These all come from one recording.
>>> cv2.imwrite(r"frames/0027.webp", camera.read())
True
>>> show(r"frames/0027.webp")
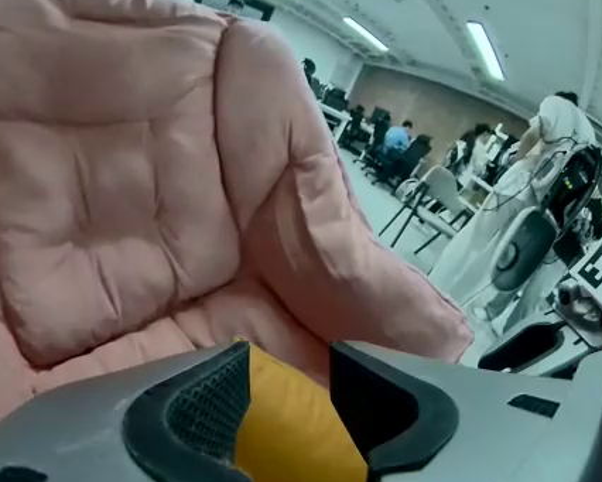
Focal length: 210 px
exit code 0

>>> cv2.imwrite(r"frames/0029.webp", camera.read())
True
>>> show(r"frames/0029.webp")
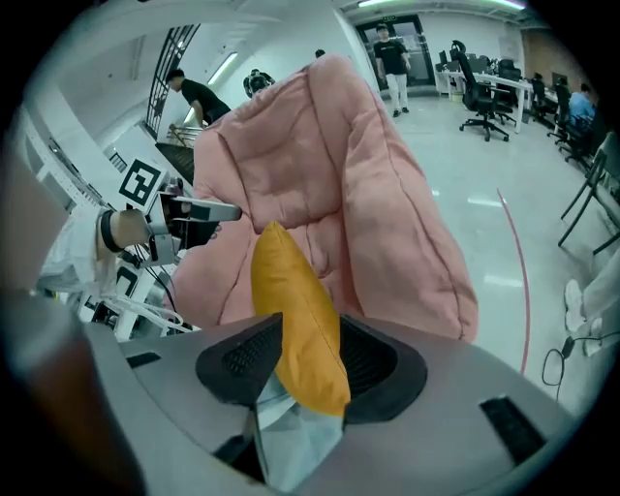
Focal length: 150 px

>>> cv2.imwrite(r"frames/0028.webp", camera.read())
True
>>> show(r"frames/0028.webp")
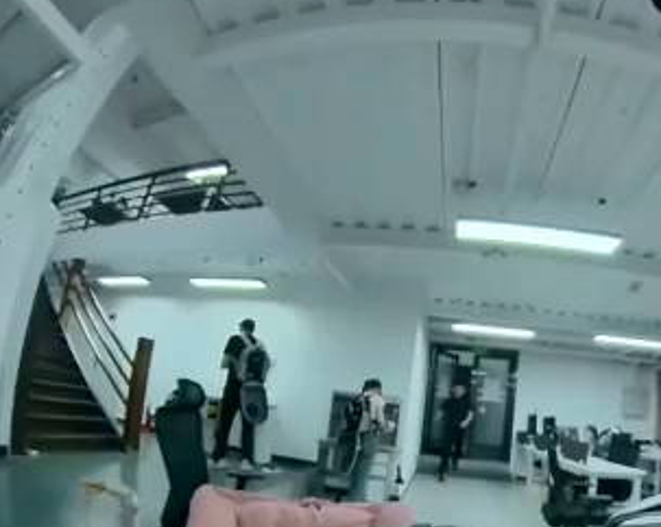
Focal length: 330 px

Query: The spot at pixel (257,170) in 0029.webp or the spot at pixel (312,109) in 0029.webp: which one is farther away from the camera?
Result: The spot at pixel (257,170) in 0029.webp.
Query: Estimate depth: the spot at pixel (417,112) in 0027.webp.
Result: Close to 4157 mm.
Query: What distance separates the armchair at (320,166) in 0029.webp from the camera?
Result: Depth: 415 mm.
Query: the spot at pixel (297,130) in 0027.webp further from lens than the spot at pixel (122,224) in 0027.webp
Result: yep
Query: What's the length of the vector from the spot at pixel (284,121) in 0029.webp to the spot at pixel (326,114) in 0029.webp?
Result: roughly 156 mm
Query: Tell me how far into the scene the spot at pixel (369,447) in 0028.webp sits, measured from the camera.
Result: Close to 2984 mm.
